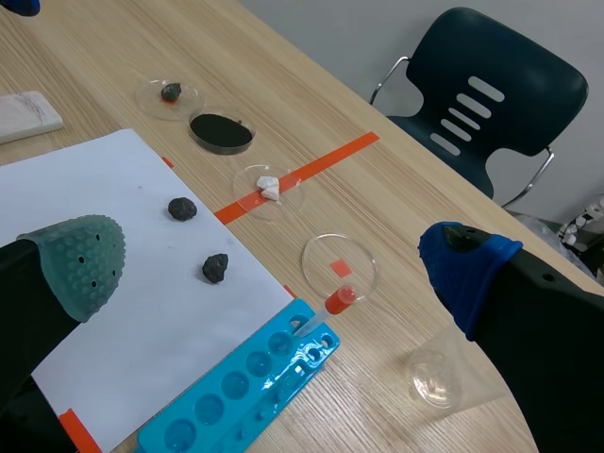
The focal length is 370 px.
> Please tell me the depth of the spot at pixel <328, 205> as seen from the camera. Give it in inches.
19.0 in
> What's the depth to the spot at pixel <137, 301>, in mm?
337 mm
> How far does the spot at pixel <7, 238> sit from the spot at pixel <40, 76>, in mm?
253 mm
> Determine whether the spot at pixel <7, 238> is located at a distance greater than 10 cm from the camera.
Yes
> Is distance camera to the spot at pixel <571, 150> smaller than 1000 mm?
No
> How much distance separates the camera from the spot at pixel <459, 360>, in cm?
30.4 cm
